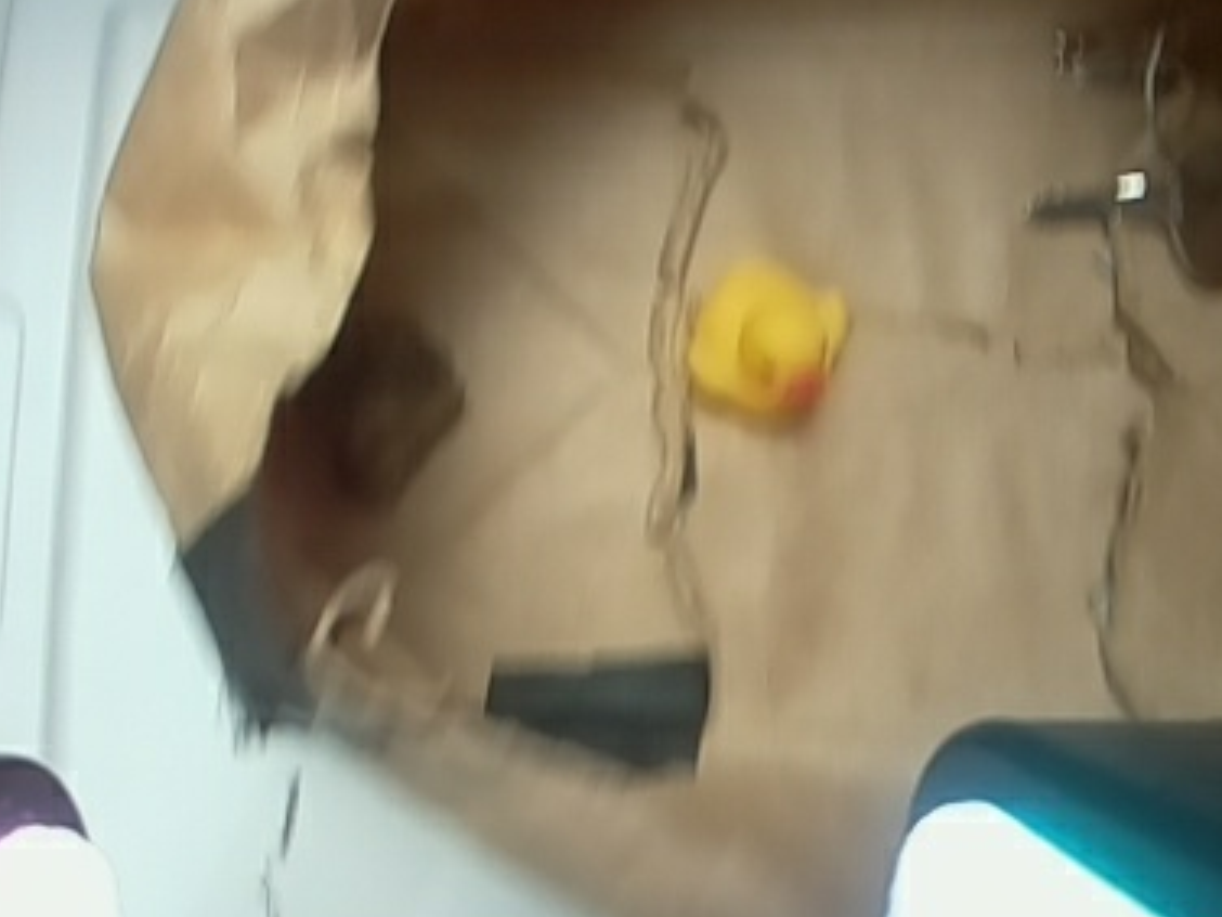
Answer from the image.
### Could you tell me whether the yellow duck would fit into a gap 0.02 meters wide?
No

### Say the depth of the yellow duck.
Approx. 0.222 meters

